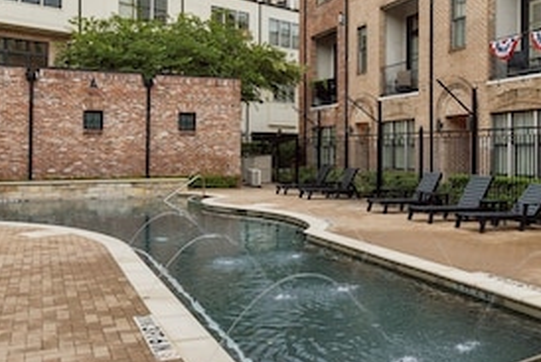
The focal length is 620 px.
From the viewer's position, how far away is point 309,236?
37.4 ft

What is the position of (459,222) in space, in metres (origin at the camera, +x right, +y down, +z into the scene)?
(3.84, 0.82, 12.48)

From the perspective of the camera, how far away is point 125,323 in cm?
565

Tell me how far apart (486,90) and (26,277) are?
14.7m

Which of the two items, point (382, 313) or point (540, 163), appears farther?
point (540, 163)

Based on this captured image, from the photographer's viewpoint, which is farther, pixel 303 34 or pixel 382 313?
pixel 303 34

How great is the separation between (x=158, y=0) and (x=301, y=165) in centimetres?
1498

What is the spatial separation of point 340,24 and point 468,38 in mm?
8455

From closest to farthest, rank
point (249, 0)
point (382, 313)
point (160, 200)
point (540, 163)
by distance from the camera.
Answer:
1. point (382, 313)
2. point (540, 163)
3. point (160, 200)
4. point (249, 0)

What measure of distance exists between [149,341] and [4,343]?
44.8 inches

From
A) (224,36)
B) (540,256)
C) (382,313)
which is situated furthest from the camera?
(224,36)

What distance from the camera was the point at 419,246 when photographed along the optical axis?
9.79 metres

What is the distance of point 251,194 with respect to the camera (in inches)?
851

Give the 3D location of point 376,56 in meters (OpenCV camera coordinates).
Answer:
(4.21, -4.96, 24.11)

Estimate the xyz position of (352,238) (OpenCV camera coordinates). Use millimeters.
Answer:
(1416, 956, 10604)

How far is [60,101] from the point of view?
911 inches

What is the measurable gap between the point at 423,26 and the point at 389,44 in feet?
10.3

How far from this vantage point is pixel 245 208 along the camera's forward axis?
53.3 feet

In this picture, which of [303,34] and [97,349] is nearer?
[97,349]

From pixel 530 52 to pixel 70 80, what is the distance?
16070 mm

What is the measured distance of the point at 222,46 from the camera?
30.4m

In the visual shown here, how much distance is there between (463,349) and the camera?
209 inches

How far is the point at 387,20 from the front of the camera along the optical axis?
78.8 feet
